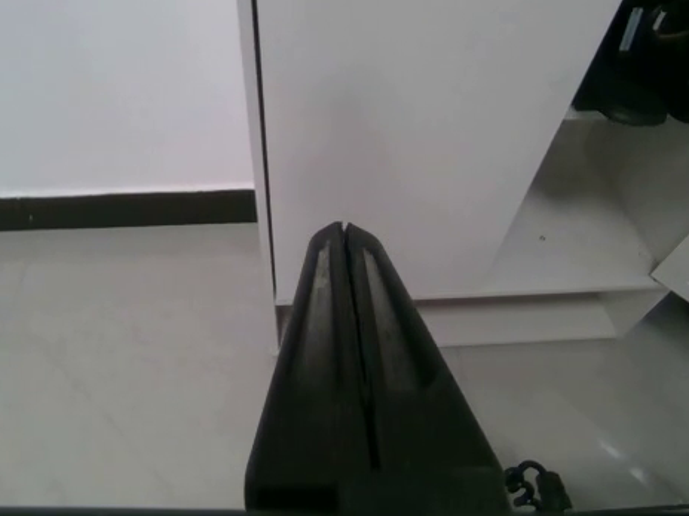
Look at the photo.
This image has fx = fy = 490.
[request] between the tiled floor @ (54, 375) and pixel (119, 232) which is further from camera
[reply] Pixel (119, 232).
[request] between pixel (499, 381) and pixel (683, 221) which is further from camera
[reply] Pixel (499, 381).
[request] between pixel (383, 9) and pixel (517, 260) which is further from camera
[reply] Pixel (517, 260).
